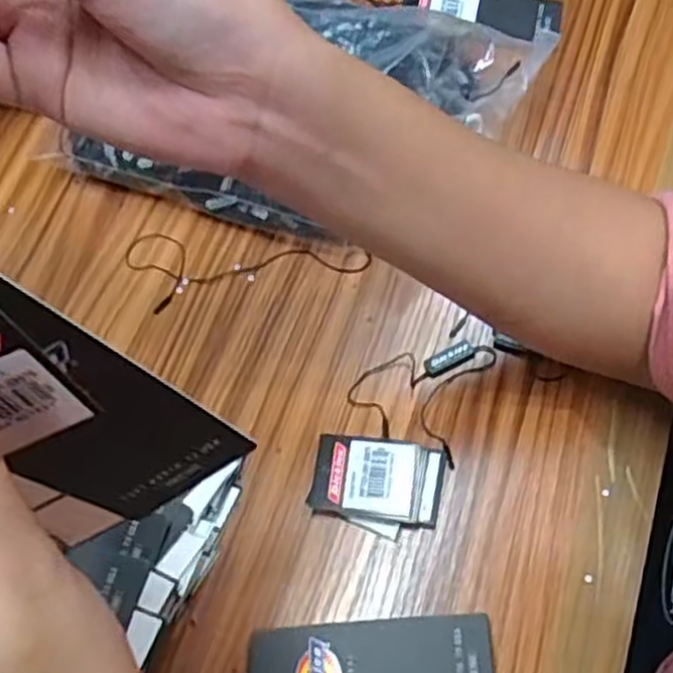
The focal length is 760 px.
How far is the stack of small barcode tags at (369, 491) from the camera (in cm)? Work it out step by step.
Edges: (313, 472), (441, 498)
True size ~ 6.6 cm
Size in pixels = sqrt((441 - 313)**2 + (498 - 472)**2) = 131 px
Depth = focal length * true size / size in pixels = 760 * 6.6 / 131 = 38.3 cm
